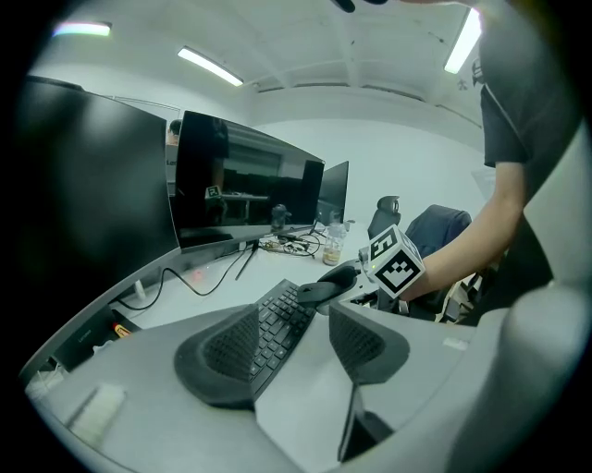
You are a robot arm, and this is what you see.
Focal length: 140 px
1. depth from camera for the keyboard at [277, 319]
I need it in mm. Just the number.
284
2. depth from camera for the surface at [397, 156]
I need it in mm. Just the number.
1926
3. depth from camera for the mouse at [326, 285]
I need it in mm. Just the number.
275
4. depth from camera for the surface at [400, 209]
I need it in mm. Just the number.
2084
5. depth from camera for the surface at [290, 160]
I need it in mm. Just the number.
492
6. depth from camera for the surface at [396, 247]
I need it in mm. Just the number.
162
